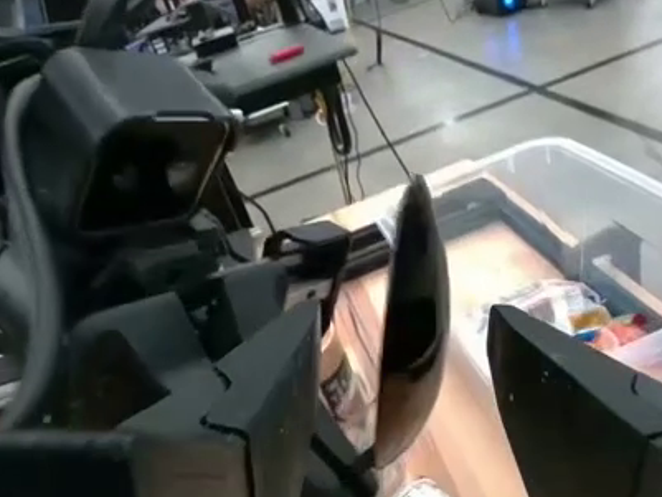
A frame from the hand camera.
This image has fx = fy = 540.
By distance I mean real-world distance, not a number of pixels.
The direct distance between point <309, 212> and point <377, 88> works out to 1.7m.
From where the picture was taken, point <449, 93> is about 3.5m away.
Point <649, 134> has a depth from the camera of 2.3m.
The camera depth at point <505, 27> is 4.3m.
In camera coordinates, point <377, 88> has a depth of 4.0m.
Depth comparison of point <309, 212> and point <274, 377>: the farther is point <309, 212>.
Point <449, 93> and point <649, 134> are 1.4m apart.
